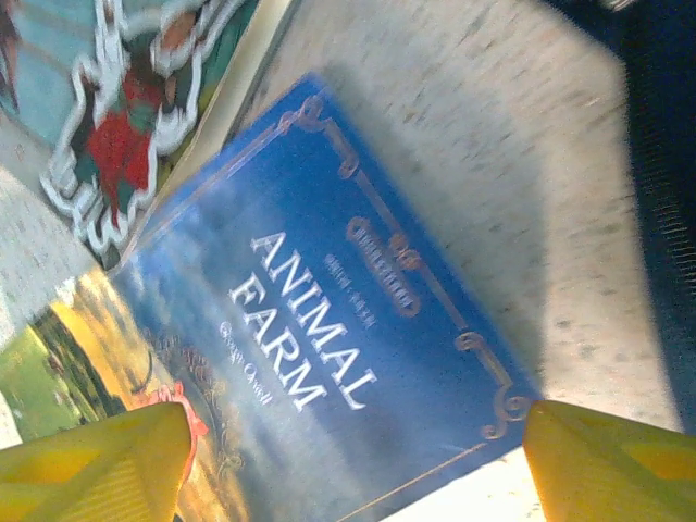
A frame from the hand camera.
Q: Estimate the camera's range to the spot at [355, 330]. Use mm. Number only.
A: 151
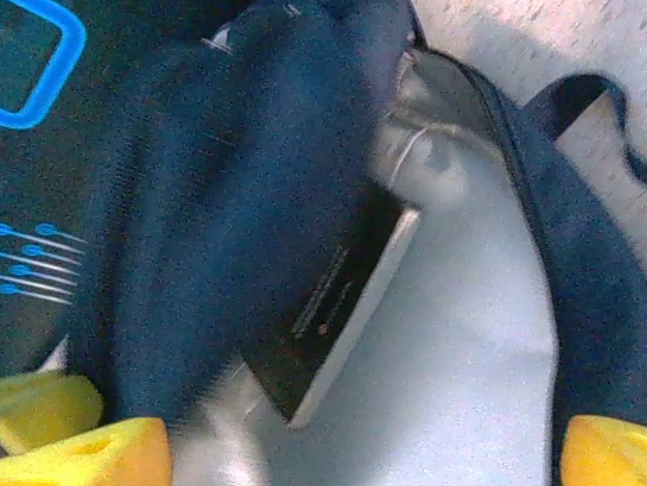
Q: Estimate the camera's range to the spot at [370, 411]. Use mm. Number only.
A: 289
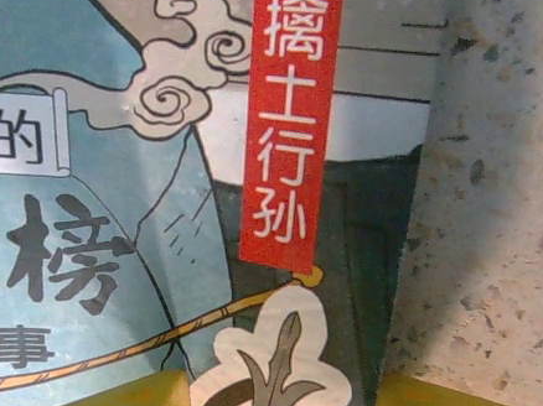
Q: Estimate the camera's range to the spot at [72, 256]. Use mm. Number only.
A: 85
